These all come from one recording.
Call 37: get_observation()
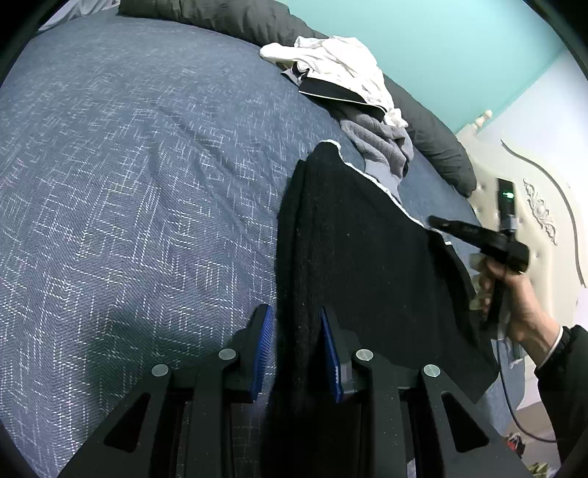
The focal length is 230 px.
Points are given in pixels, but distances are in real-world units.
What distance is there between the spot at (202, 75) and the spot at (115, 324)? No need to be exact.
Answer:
roughly 12 inches
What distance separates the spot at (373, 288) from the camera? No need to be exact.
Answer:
roughly 7 inches
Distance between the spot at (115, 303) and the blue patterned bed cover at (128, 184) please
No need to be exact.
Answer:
roughly 3 inches
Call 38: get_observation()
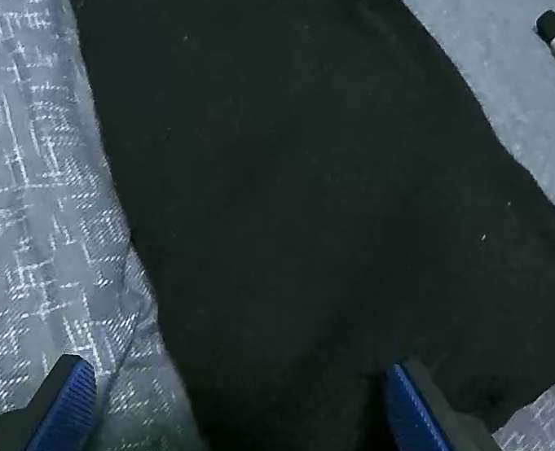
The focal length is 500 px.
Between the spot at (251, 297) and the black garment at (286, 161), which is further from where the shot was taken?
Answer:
the black garment at (286, 161)
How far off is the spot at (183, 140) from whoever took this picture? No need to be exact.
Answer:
roughly 7 inches
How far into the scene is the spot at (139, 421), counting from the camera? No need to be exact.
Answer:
roughly 6 inches
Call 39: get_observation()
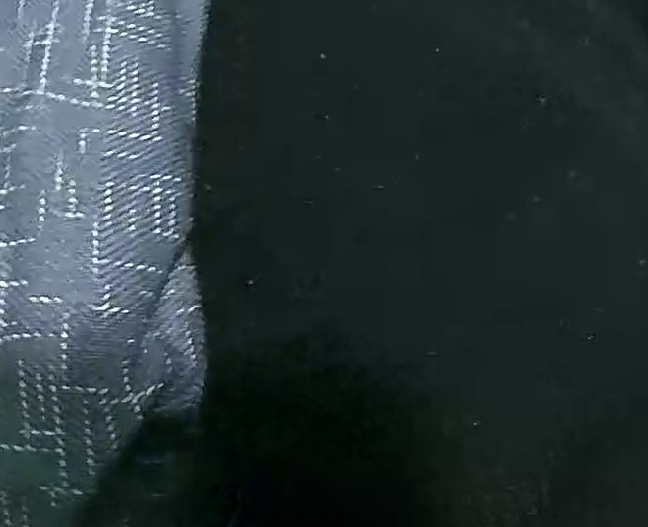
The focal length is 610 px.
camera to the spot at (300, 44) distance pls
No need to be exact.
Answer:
roughly 5 inches
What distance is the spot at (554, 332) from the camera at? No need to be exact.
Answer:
roughly 5 inches
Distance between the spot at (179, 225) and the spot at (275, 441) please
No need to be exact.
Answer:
roughly 2 inches
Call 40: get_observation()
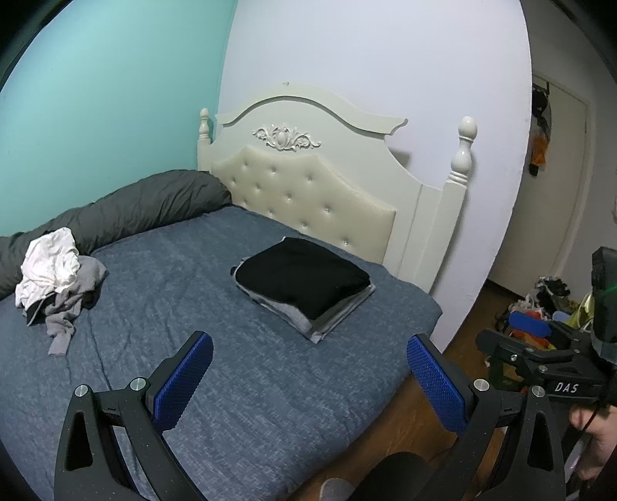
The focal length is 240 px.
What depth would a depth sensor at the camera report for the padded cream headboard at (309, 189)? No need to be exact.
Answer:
roughly 35 inches
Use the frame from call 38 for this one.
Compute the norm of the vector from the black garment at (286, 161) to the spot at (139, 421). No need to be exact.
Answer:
roughly 4 inches
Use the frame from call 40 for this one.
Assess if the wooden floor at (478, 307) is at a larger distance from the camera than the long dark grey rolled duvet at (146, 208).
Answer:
yes
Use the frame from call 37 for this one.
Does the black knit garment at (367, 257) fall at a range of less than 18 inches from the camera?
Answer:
yes
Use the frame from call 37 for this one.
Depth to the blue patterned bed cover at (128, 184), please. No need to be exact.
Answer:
roughly 4 inches
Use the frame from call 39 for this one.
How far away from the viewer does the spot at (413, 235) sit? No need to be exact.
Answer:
roughly 5 inches
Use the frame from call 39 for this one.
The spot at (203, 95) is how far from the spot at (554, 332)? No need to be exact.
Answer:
roughly 4 inches
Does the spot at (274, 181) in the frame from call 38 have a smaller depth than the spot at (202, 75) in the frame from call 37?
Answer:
yes
